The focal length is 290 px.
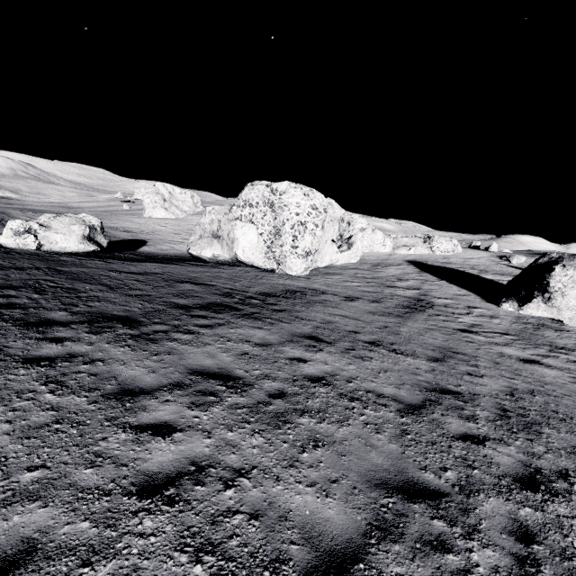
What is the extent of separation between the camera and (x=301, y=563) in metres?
2.99

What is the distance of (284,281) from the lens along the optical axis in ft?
67.4

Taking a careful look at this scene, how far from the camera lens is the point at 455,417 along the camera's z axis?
6.44 metres

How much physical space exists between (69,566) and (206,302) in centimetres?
962

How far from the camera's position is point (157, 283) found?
46.4ft

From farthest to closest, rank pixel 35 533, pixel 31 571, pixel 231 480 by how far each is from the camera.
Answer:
pixel 231 480, pixel 35 533, pixel 31 571

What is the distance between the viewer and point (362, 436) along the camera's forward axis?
5.17 m

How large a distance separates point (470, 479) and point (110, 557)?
198 inches

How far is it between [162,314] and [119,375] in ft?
13.5

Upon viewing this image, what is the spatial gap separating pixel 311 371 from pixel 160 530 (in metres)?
4.76

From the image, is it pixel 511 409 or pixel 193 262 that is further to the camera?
pixel 193 262

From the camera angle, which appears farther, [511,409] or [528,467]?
[511,409]

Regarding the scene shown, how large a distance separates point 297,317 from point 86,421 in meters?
8.45

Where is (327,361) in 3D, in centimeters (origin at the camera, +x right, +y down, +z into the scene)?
(111, 207, 813)

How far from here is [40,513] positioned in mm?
3010

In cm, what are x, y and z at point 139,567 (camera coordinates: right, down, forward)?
(-140, 263, 271)

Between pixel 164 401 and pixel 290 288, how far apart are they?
1340 centimetres

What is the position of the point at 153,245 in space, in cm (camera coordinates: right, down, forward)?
(-1823, -579, 3903)

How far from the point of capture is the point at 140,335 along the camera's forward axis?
7684mm

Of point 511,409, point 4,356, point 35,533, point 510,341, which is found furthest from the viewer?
point 510,341

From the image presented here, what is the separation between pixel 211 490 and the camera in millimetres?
3619

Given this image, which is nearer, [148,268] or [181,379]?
[181,379]

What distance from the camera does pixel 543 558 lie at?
3.54m
